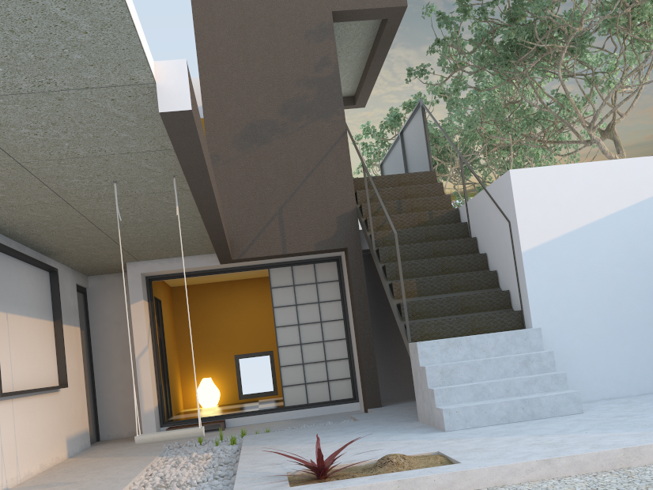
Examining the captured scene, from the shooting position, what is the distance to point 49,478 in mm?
5943

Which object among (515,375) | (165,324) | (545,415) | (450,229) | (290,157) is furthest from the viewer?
(165,324)

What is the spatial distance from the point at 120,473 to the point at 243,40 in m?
5.50

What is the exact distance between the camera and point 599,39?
799 inches

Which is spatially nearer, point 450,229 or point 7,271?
point 7,271

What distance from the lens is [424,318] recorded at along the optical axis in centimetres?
680

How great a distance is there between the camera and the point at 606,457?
3908 millimetres

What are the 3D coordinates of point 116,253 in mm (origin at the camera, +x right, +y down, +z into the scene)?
(-2367, 96, 7870)

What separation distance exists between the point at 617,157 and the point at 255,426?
18.8ft

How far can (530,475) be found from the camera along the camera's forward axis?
385 centimetres

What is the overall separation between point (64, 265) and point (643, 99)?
1700 centimetres

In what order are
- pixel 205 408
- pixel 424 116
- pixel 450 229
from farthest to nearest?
pixel 205 408 > pixel 424 116 > pixel 450 229

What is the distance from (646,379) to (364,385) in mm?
3169

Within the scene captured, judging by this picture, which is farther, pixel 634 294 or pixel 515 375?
pixel 634 294

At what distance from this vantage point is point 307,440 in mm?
5960

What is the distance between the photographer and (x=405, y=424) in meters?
6.33

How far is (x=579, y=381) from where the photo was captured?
21.1ft

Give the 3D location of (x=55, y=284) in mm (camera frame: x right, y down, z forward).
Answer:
(-2909, 422, 7474)

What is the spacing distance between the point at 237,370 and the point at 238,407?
1324 millimetres

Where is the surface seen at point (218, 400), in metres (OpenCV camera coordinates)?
(-1.77, 2.54, 11.27)

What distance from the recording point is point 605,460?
12.8 feet

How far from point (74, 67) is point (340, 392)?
21.8 feet

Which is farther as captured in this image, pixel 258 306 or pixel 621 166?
pixel 258 306
